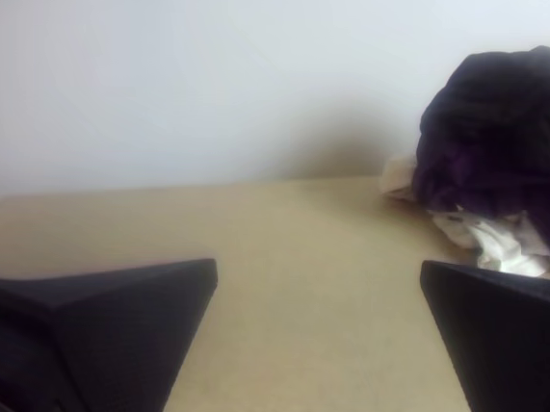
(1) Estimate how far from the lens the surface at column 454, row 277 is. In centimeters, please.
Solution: It's roughly 7.8 cm from the lens.
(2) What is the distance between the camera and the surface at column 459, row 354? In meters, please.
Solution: I'd estimate 0.072 m.
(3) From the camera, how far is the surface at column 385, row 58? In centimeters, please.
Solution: Depth: 56.6 cm.
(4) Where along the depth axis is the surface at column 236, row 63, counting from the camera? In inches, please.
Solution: Approximately 24.4 in.
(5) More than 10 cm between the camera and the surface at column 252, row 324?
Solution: yes
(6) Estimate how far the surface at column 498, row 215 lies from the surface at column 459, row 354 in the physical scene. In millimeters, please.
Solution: 266 mm or so.
